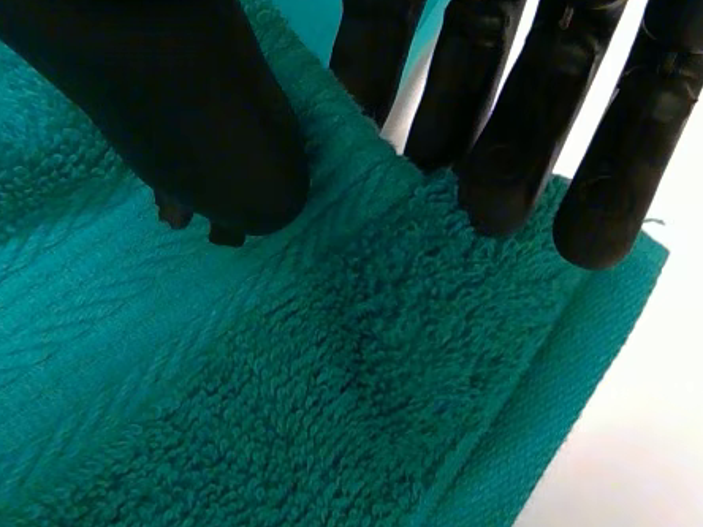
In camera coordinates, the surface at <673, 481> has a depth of 166 mm.
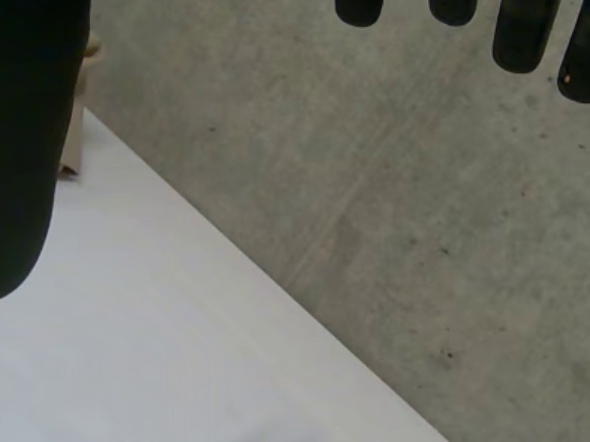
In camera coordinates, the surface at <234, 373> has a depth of 524 mm.
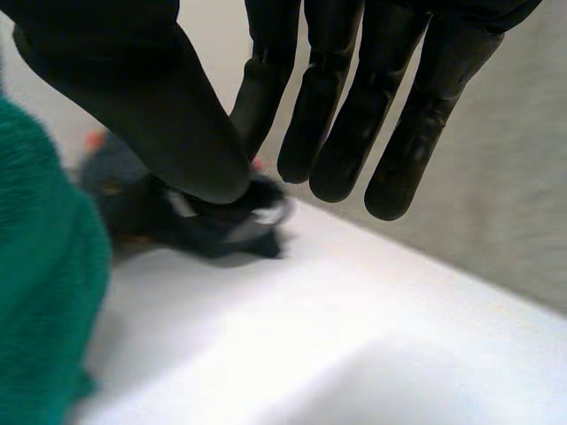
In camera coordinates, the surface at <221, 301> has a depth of 363 mm.
